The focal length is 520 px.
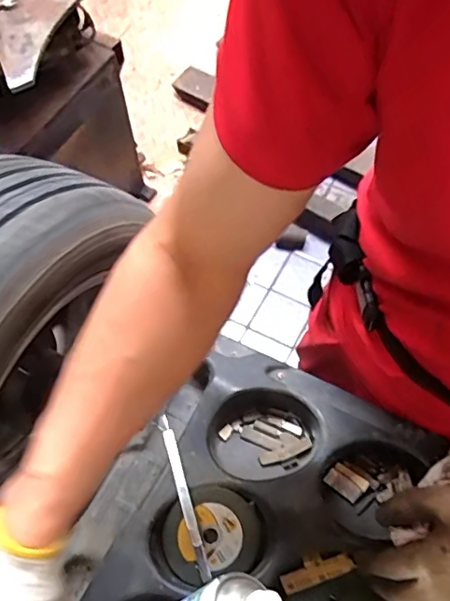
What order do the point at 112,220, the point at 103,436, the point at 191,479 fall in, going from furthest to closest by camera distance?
the point at 112,220 > the point at 191,479 > the point at 103,436

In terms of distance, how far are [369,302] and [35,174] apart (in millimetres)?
407

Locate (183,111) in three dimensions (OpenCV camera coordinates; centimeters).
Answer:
(-16.3, -70.3, 212.6)

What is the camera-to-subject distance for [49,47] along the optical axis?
1261 millimetres

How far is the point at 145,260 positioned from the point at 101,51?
1259 mm

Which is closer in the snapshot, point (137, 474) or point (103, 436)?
point (103, 436)

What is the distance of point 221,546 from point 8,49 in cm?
113.8

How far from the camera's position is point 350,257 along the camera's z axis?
1.689 feet

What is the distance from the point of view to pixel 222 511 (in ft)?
1.643

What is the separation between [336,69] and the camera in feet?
0.801

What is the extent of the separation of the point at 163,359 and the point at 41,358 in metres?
0.424

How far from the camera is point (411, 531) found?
0.442m

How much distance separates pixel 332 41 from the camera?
23.6 centimetres

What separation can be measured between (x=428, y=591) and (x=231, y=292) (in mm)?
291

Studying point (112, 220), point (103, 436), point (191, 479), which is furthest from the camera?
point (112, 220)

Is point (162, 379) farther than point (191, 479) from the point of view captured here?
No

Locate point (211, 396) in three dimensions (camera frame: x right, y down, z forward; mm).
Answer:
(-15, 107, 559)

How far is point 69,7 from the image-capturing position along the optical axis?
1.278 m

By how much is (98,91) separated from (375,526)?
1335mm

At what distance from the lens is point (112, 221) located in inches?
25.14

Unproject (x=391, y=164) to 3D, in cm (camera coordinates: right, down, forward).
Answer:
(8.9, -7.0, 29.6)

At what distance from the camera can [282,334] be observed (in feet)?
5.219
